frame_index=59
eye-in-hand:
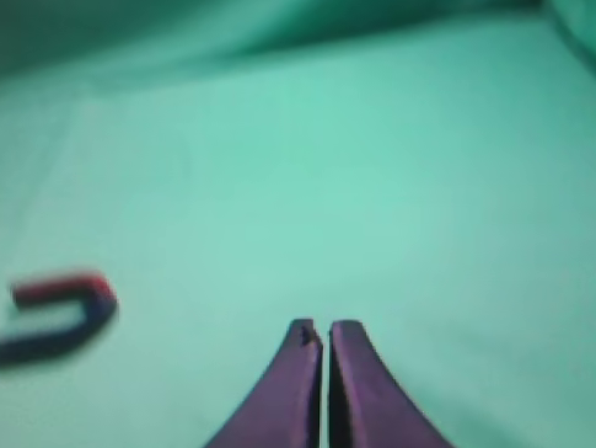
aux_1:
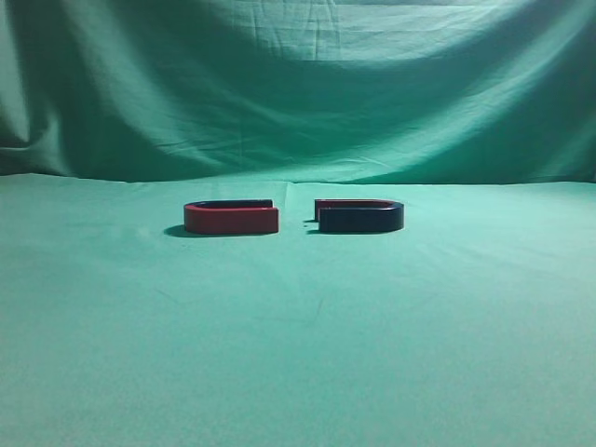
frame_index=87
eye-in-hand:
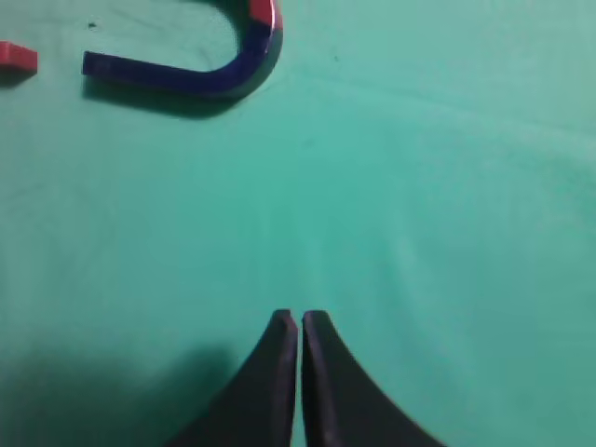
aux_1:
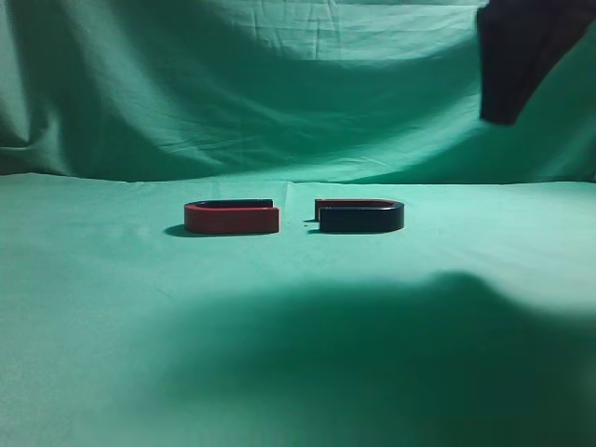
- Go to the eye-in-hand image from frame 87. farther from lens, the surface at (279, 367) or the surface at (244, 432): The surface at (279, 367)
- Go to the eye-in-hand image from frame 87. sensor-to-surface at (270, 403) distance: 2.9 inches
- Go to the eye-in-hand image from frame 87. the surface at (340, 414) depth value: 2.8 inches
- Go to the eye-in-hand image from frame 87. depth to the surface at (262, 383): 3.1 inches
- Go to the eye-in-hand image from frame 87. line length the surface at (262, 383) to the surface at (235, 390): 0.2 inches
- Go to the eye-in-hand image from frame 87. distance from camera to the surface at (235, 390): 3.1 inches
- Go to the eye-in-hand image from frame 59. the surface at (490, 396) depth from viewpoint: 12.3 inches
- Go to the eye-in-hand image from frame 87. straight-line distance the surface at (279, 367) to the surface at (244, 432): 0.8 inches
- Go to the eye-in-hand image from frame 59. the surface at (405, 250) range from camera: 15.0 inches
